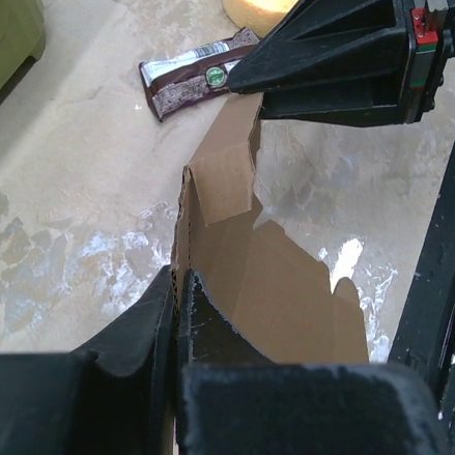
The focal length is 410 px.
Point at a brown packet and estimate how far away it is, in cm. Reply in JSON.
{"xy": [178, 82], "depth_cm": 34.7}
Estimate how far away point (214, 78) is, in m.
0.35
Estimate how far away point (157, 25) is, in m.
0.39
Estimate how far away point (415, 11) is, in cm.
17.0
